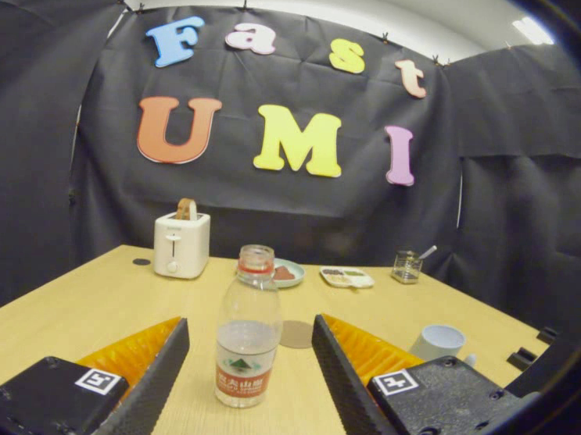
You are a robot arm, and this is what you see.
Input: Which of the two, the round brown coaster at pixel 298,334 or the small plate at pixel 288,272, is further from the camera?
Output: small plate
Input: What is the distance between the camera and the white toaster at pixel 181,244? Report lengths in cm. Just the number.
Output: 58.6
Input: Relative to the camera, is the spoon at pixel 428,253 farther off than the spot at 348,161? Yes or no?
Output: No
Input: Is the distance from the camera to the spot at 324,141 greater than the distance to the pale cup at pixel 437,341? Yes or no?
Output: Yes
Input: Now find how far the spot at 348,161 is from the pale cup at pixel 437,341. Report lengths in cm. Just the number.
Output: 84.3
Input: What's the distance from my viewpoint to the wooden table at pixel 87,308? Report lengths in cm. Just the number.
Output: 34.0
